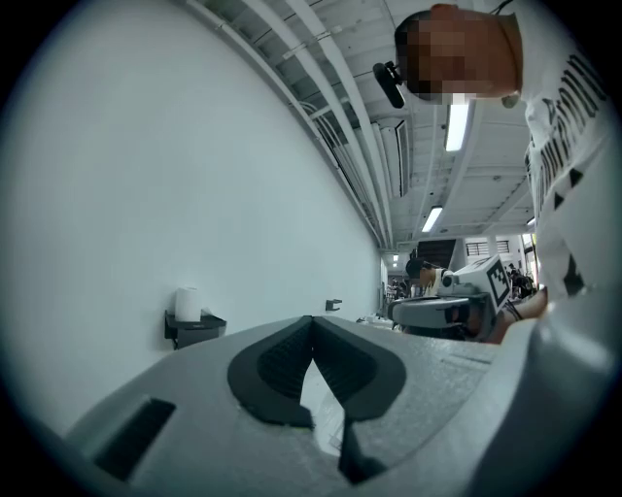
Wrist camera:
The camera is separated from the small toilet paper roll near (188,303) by 0.36 m.
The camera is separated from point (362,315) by 2.58 m.
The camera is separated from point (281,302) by 0.82 m.
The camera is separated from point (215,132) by 0.49 m.
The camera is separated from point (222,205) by 0.55 m.
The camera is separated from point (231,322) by 0.54 m.
